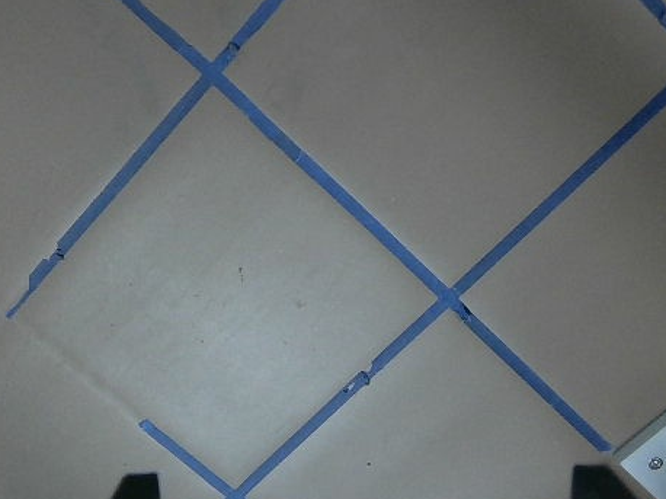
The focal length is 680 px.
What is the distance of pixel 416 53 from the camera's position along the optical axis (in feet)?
1.533

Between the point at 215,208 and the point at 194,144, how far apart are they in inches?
1.95

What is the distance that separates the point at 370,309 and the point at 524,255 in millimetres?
122

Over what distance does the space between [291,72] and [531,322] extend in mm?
261

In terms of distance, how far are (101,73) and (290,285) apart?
206mm

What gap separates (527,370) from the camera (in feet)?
1.758

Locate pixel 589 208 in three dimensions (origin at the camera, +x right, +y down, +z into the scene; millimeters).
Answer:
(187, -30, 499)

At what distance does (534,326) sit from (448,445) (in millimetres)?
121

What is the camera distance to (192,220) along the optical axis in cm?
50.3

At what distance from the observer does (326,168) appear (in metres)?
0.491

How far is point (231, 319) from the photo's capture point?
525 millimetres

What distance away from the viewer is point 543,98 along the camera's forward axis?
18.74 inches

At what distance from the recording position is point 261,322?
526 mm

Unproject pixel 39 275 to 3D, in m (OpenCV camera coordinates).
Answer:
(-0.226, 0.020, 0.516)

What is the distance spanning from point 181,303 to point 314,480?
7.40 inches

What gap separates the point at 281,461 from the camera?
0.561 metres

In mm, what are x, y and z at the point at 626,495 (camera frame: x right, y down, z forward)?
(56, 47, 131)

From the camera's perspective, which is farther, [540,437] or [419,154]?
[540,437]

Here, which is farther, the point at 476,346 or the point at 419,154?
the point at 476,346

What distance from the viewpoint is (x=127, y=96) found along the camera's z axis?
0.477 meters

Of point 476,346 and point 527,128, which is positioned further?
point 476,346
